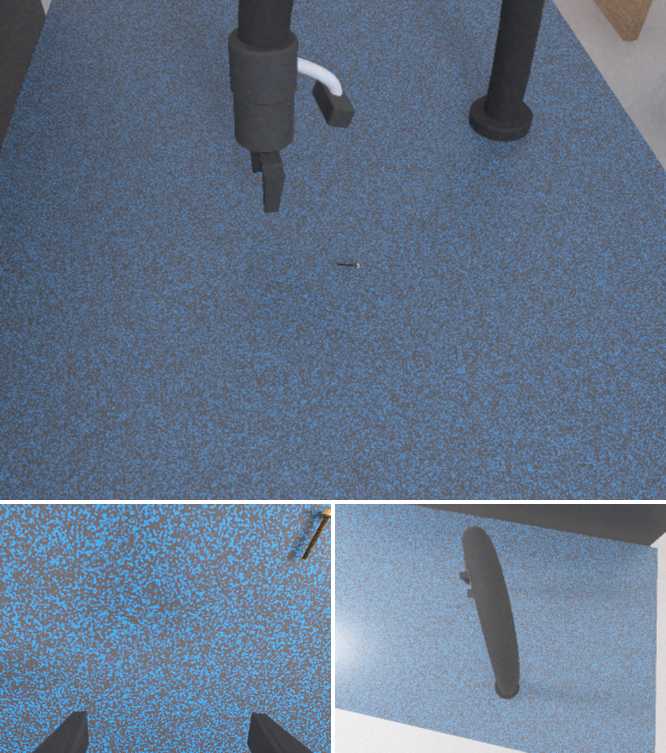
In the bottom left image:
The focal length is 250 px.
Q1. From where this photo was taken, how far away is the spot at 73,589? Round it.
A1. roughly 14 cm

Q2. Is the spot at 29,713 further back in the scene than the spot at 84,747? Return a boolean.
A2. true

Q3. Give me the range from the camera to the bolt @ 326,517. Round it.
A3. roughly 14 cm

Q4. What is the distance between the bolt @ 326,517 and the spot at 212,644, measured point to point? Round it.
A4. roughly 9 cm

Q5. Is the separation between the spot at 311,632 and the camera under 28 cm? Return a boolean.
A5. true

Q6. quick q: the spot at 204,512 farther from cam than the spot at 212,644? Return a boolean.
A6. false

Q7. depth of the spot at 92,622
Round it.
A7. roughly 15 cm

